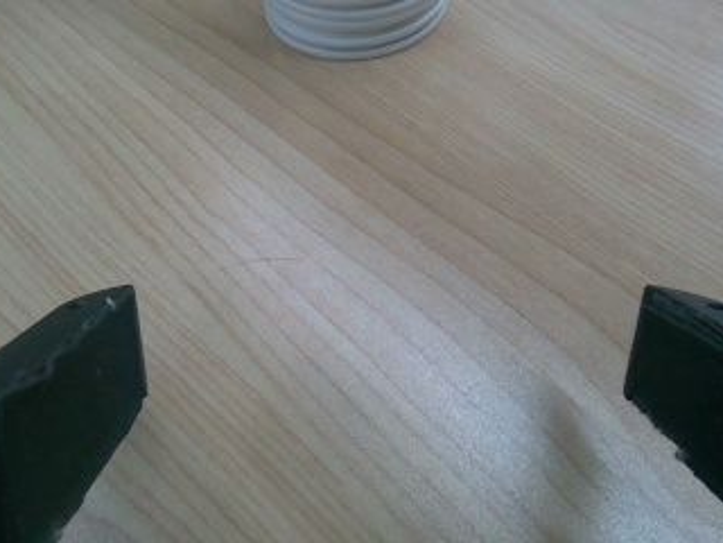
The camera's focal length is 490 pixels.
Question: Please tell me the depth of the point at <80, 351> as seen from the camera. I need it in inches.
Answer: 2.7 in from the camera.

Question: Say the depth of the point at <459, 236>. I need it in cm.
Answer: 14.0 cm from the camera.

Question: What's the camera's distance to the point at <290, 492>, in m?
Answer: Somewhere near 0.108 m.

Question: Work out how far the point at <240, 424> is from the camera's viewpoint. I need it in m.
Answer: I'd say 0.116 m.

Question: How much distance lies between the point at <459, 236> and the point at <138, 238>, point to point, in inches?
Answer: Roughly 3.7 in in a straight line.

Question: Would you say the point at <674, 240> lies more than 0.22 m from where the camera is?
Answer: No

